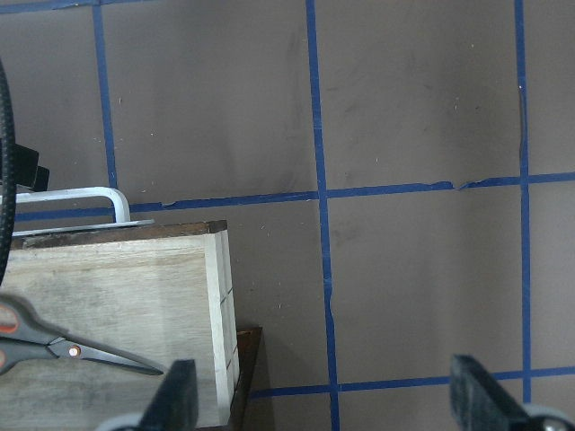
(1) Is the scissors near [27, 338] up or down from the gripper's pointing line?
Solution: down
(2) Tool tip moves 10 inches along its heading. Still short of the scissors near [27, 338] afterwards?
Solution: no
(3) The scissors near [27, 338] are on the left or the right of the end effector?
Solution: left
